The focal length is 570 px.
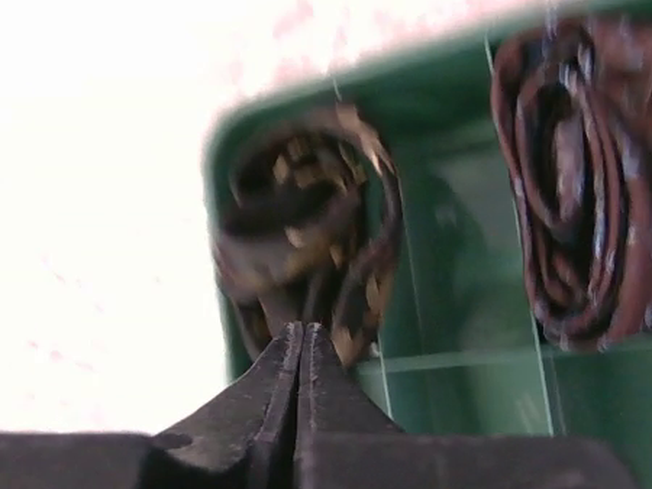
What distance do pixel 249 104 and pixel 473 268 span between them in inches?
5.16

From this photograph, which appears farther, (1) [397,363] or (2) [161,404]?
(2) [161,404]

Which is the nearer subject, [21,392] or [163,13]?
[163,13]

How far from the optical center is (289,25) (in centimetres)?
33.5

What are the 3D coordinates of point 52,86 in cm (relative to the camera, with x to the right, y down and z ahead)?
(-19.6, -11.4, 41.0)

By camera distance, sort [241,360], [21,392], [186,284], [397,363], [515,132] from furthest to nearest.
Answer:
1. [21,392]
2. [186,284]
3. [397,363]
4. [241,360]
5. [515,132]

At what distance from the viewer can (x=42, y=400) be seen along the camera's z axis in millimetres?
393

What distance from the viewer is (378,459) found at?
0.106ft

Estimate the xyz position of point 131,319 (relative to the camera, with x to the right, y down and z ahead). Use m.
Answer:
(-0.126, 0.048, 0.366)

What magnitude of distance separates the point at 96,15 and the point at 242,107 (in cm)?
22.2

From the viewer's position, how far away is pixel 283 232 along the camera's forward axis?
8.36 inches

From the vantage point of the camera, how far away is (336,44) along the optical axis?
321 millimetres

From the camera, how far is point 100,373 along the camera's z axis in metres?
0.37

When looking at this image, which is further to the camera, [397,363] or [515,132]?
[397,363]

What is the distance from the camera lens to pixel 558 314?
0.644ft

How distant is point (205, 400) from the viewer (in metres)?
0.34

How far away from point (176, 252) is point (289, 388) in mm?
273

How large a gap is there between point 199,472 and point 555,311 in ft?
0.59

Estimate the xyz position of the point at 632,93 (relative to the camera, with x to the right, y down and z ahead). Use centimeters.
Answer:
(10.4, -5.1, 19.3)

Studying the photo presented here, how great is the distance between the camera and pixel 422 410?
0.28 metres

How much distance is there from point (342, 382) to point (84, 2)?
0.40 m

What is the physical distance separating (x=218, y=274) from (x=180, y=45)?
0.20 m

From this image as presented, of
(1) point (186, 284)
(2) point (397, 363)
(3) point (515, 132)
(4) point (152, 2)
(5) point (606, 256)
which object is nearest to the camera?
(5) point (606, 256)
